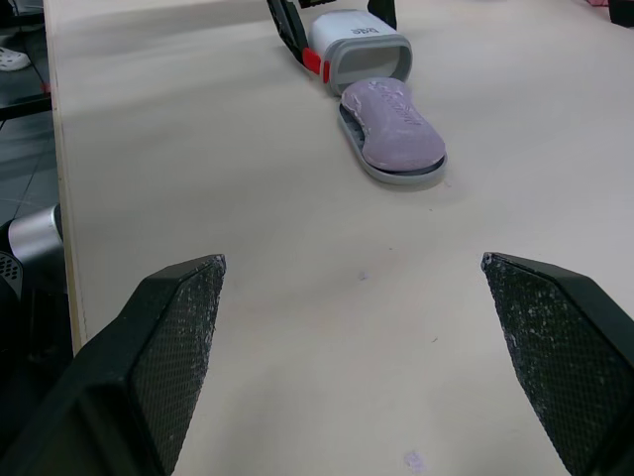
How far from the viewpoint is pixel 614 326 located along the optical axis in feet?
0.207

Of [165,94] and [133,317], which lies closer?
[133,317]

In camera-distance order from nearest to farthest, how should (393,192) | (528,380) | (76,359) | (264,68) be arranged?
1. (76,359)
2. (528,380)
3. (393,192)
4. (264,68)

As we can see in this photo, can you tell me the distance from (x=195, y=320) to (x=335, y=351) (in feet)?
0.242

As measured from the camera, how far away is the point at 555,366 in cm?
7.3

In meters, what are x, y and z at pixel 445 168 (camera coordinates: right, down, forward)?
(0.076, -0.042, 0.228)

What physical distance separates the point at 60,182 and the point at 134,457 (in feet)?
0.723

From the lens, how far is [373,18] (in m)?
0.302

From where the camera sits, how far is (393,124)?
233mm

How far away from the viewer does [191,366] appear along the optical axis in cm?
7.8

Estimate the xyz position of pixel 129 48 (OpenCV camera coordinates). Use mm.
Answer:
(-170, -173, 345)

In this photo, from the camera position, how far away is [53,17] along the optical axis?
392 mm

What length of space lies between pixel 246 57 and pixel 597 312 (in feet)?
1.108

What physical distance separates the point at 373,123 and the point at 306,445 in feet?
0.595

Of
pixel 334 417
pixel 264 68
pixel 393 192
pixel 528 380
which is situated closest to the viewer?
pixel 528 380

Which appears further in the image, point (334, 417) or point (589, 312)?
point (334, 417)

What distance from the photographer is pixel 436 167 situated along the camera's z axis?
8.76 inches

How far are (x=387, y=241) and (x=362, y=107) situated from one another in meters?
0.102

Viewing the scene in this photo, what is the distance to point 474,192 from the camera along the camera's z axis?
8.43 inches

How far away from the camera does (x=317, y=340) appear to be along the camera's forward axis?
14.6 cm

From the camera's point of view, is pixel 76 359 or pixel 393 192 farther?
pixel 393 192

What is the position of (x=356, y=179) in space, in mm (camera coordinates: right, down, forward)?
(22, -34, 225)

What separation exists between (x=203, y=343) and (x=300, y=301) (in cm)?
7.7
